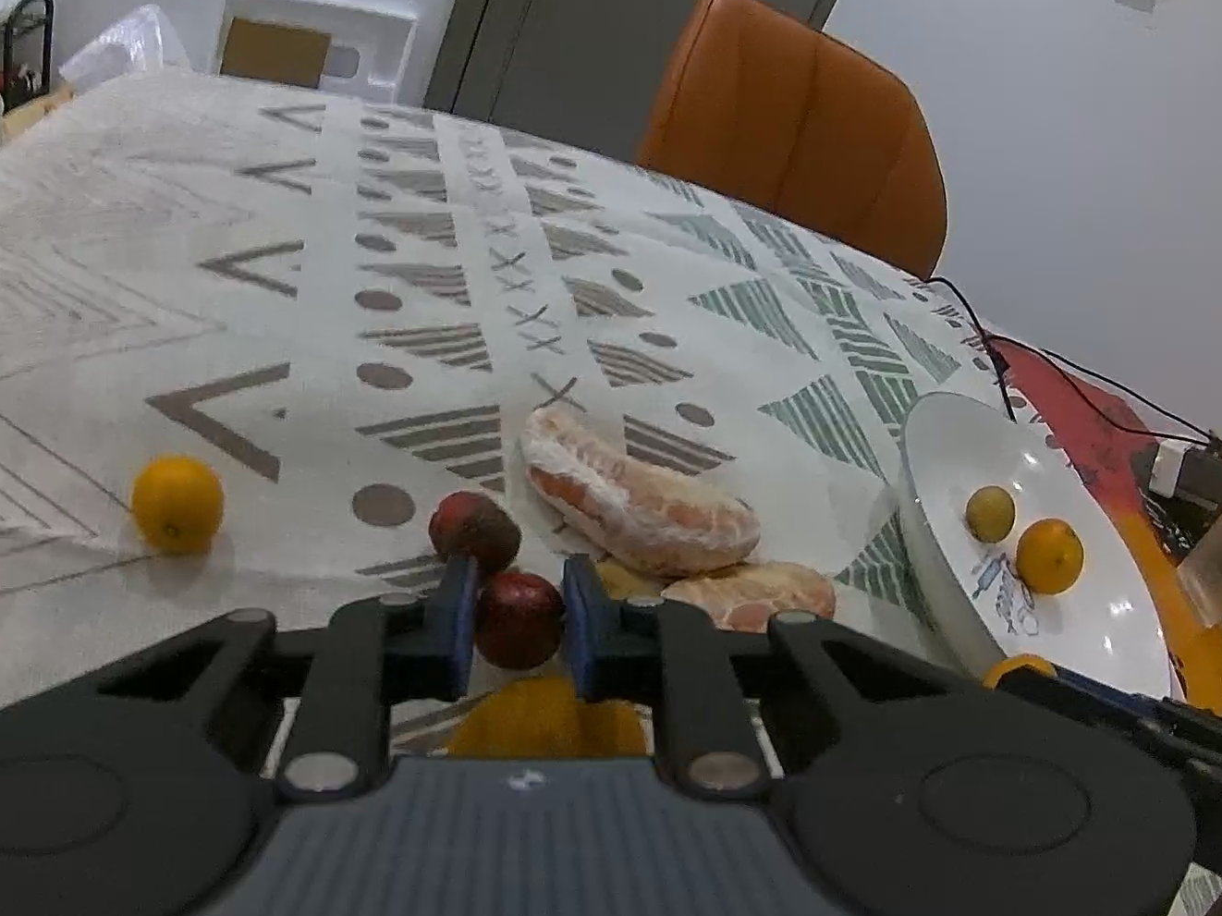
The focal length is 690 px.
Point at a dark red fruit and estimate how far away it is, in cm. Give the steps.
Location: (518, 614)
Endpoints: (513, 669), (524, 573)
Apparent size = sqrt((524 - 513)^2 + (669 - 573)^2) = 97 px
Actual size: about 2.0 cm
Depth = focal length * actual size / apparent size = 690 * 2.0 / 97 = 14.2 cm
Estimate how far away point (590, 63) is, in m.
1.511
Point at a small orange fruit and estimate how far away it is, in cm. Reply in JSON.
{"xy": [178, 493], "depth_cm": 15.3}
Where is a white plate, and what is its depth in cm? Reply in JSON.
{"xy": [948, 446], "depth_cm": 29.3}
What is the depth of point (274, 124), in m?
0.352
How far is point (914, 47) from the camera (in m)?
1.166
